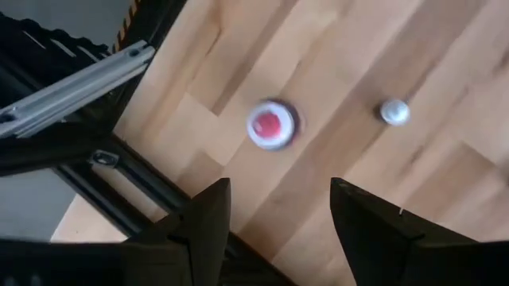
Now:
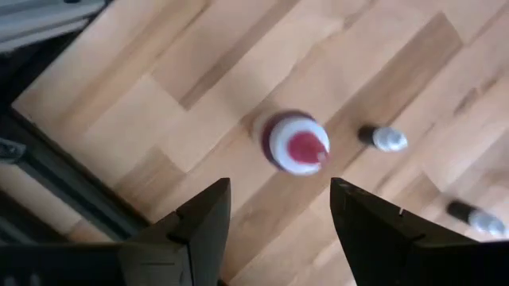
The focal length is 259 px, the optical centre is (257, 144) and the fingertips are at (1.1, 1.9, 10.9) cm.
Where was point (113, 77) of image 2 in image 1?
[165, 101]
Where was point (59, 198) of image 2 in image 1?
[142, 191]
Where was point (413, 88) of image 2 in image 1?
[432, 56]
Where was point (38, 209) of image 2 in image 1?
[132, 199]
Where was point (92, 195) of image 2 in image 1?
[162, 188]
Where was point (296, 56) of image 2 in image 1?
[299, 52]
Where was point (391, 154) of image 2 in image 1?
[419, 128]
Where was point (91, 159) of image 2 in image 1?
[159, 162]
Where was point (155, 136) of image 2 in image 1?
[198, 140]
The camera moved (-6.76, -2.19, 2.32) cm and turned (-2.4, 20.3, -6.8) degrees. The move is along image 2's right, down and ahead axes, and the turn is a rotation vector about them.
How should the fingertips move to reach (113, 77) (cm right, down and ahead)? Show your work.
Match in image 1: (165, 101)
Lens distortion: small
Without the rotation = (165, 101) rotated by (2.4, -20.3, 6.8) degrees = (48, 59)
Parallax in x = 48 - 113 = -65 px
Pixels from centre = 48 - 257 = -209 px
Depth = (focal length · move right - pixels from centre · move ahead) / parallax = (259 · (-6.76) - (-209) · 2.32) / (-65) = (-1750.84 - (-484.88)) / (-65) = -1265.96 / (-65) = 19.5 cm
Right of the camera = (x - centre x) · depth / focal length = (113 - 257) · 19.5 / 259 = -10.8 cm
Down from the camera = (y - centre y) · depth / focal length = (77 - 144) · 19.5 / 259 = -5.0 cm
Offset = (right, down, depth) - fingertips = (-10.8, -5.0, 19.5) - (1.1, 1.9, 10.9) = (-11.9, -6.9, 8.6) cm
Would closing now pinch that exact spot? no
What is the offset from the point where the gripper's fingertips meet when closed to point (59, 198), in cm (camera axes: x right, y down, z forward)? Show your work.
Match in image 1: (142, 191)
Lens distortion: small
Without the rotation = (142, 191) rotated by (2.4, -20.3, 6.8) degrees = (0, 167)
Parallax in x = 0 - 59 = -59 px
Pixels from centre = 0 - 257 = -257 px
Depth = (focal length · move right - pixels from centre · move ahead) / parallax = (259 · (-6.76) - (-257) · 2.32) / (-59) = (-1750.84 - (-596.24)) / (-59) = -1154.6 / (-59) = 19.6 cm
Right of the camera ≈ -15.3 cm
Down from the camera ≈ 4.1 cm
Offset = (right, down, depth) - fingertips = (-15.3, 4.1, 19.6) - (1.1, 1.9, 10.9) = (-16.4, 2.2, 8.7) cm
Would closing now pinch that exact spot? no
